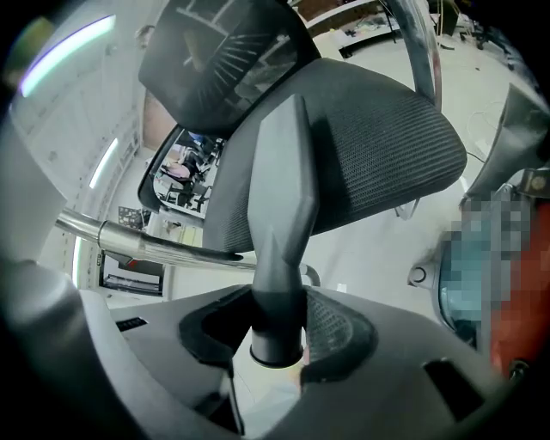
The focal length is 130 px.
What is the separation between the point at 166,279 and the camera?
383.8 cm

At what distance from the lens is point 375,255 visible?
42.6 cm

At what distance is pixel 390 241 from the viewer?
0.40 m

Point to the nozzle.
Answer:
(281, 205)

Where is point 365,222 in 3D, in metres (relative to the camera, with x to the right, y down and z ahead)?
(0.354, -0.009, 0.476)

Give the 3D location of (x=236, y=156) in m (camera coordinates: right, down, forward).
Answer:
(-0.110, -0.178, 0.312)

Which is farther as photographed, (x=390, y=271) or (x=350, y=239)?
(x=350, y=239)

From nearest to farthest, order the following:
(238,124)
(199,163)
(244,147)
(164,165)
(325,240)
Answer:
(244,147) < (238,124) < (325,240) < (164,165) < (199,163)

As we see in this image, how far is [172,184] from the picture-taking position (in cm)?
162.2

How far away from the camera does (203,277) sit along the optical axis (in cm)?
194.2

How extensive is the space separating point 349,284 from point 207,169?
4256 mm

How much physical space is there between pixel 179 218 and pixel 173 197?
2.05 meters

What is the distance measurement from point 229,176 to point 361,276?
564 mm

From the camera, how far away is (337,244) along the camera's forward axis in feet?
1.75

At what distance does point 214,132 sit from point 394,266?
841mm

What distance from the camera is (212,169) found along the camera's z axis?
3.03 m

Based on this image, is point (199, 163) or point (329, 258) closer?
point (329, 258)

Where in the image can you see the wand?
(147, 242)

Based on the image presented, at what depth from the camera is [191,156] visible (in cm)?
299.1
